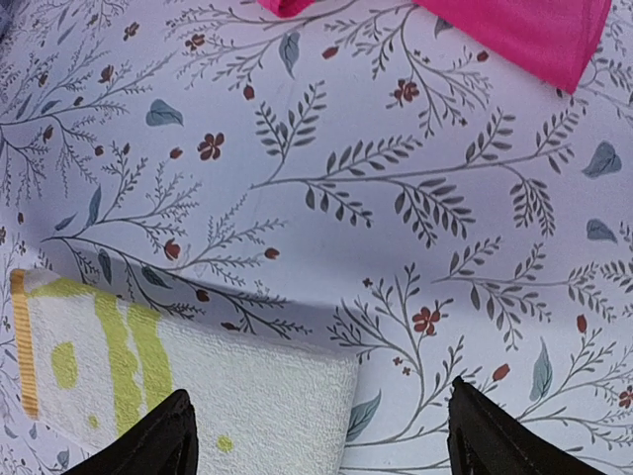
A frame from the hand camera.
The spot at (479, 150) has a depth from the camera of 0.15 meters.
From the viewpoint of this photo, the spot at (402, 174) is 0.15 meters away.
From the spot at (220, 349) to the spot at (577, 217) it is 0.19 meters.
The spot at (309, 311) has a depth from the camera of 0.16 meters.
